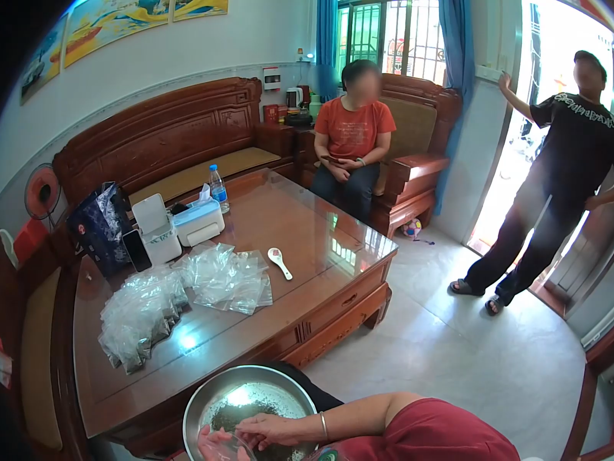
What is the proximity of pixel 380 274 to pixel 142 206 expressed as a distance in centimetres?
96.5

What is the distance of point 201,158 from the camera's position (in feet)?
6.398

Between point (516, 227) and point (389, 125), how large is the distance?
0.985 metres

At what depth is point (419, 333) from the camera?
105.5cm

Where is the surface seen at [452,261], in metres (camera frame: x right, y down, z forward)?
(1.062, 0.212, 1.474)

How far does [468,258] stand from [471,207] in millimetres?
399

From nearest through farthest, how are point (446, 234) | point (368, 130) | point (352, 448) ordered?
point (352, 448) < point (368, 130) < point (446, 234)

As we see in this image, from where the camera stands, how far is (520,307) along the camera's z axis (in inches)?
43.00

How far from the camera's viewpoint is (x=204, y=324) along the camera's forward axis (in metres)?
0.581

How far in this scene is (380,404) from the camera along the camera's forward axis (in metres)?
0.310

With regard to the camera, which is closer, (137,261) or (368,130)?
(137,261)

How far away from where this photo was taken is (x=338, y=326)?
787 millimetres

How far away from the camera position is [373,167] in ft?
4.793

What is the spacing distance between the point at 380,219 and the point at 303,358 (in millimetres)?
933

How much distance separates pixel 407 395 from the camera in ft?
1.005

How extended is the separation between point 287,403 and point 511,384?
48.75 inches

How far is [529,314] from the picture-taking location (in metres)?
1.041

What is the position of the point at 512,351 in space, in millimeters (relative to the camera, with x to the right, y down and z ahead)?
(1200, 689, 838)

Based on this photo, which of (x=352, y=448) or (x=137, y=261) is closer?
(x=352, y=448)

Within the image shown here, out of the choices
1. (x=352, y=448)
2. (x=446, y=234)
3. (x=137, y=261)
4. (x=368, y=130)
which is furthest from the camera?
(x=446, y=234)

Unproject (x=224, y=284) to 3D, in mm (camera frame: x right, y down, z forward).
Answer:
(-251, 156, 665)

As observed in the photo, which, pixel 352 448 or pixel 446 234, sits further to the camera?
pixel 446 234

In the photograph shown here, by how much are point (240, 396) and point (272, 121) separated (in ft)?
8.200
